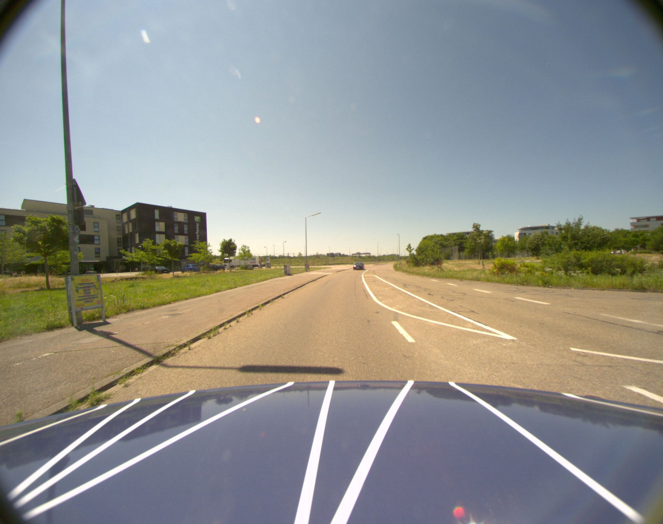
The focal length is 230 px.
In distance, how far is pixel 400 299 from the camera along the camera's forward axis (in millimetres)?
10468

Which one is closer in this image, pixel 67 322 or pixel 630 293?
pixel 67 322

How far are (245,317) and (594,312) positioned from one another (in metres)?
11.2

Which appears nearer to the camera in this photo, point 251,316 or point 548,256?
point 251,316

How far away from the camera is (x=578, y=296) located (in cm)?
1066

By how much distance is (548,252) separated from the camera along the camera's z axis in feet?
53.3

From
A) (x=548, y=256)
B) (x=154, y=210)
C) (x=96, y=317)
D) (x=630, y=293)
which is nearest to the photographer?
(x=96, y=317)

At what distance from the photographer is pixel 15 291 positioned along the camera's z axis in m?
16.6

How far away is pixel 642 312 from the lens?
7369 millimetres

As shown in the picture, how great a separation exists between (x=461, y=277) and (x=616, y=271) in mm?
8224

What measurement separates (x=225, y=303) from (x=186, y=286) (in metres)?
8.42

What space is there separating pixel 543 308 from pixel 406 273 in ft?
68.3

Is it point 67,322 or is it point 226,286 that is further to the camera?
point 226,286

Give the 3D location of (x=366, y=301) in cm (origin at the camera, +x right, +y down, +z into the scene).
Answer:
(148, 161, 1025)

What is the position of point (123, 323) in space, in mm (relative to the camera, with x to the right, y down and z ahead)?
(-5900, 1665, 6560)

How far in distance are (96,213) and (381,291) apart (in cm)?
7651

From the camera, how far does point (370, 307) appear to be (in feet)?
29.0

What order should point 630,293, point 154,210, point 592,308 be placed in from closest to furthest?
point 592,308, point 630,293, point 154,210

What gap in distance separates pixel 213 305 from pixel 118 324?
2.90m

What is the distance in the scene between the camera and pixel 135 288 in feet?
48.9

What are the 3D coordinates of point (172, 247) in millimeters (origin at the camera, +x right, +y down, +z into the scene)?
(-19232, -2115, 27961)

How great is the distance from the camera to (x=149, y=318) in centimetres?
714

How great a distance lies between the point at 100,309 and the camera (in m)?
6.23
